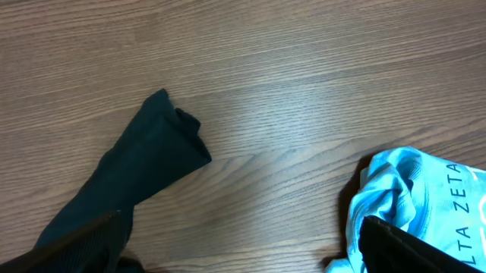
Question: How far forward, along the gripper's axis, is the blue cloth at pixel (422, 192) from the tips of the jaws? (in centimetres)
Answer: ~15.9 centimetres

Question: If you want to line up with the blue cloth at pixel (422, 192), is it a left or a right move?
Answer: right

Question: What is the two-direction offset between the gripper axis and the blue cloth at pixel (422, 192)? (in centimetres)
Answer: right: 21.1 centimetres, down: 11.3 centimetres

